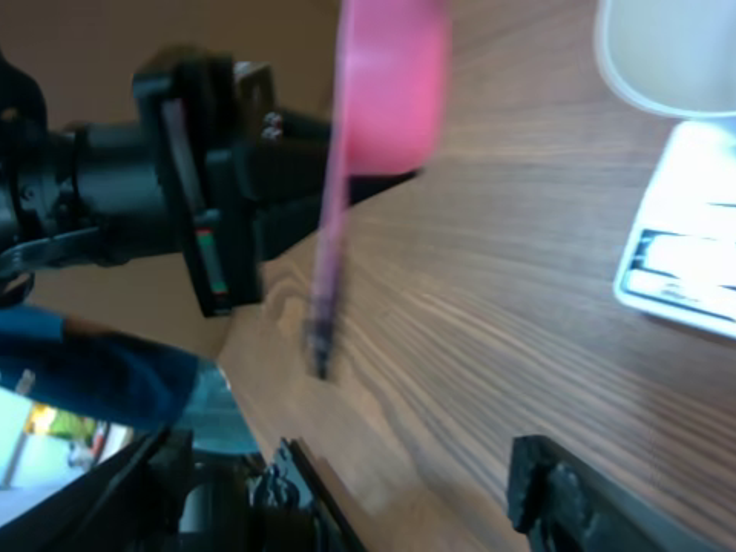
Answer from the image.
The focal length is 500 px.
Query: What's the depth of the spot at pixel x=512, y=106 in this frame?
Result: 0.452 meters
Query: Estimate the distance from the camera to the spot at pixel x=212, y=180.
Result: 0.172 meters
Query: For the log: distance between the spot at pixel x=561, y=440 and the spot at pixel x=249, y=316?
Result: 0.634 meters
